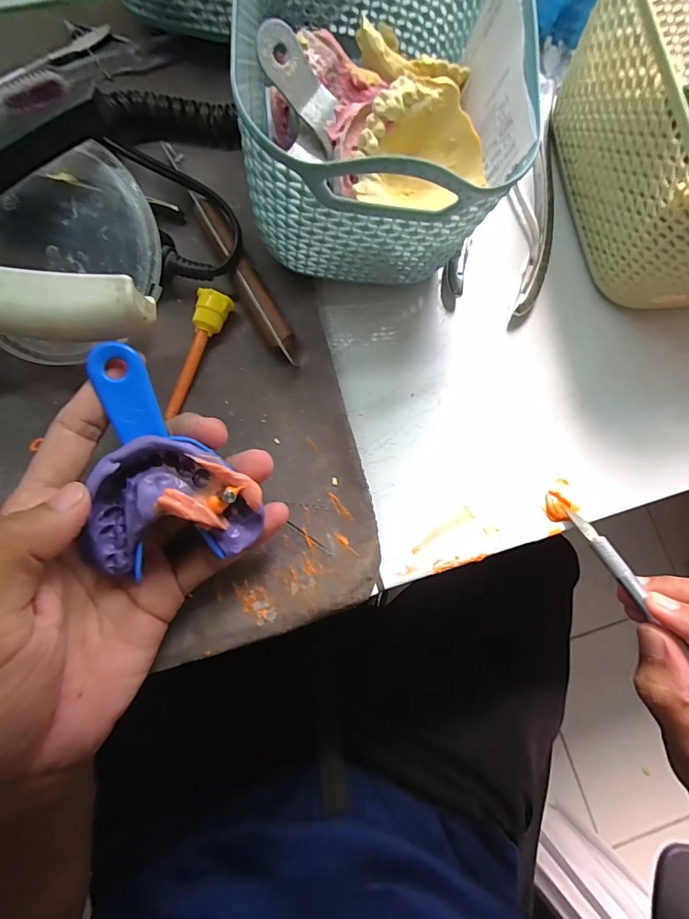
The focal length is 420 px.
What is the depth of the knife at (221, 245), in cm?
22.2
